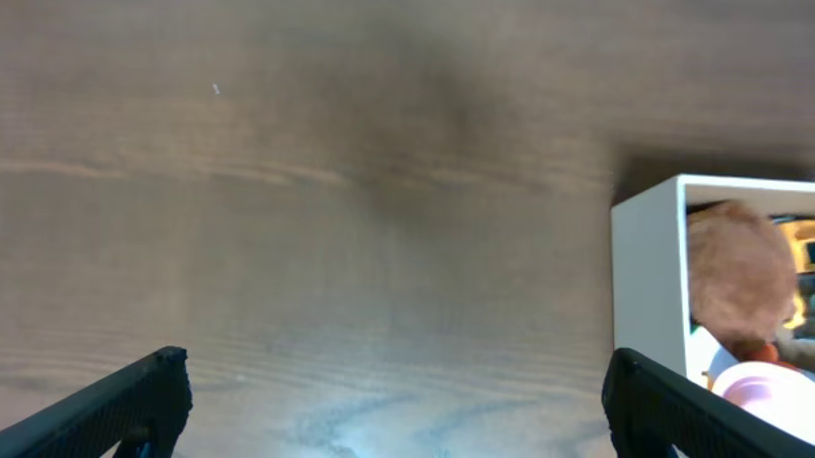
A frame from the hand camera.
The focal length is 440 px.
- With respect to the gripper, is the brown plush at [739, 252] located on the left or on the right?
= right
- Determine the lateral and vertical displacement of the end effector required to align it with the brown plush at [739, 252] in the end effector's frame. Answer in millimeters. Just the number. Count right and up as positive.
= 247, -83
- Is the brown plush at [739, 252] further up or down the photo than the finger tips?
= up
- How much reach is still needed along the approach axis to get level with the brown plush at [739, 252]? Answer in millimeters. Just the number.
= 191
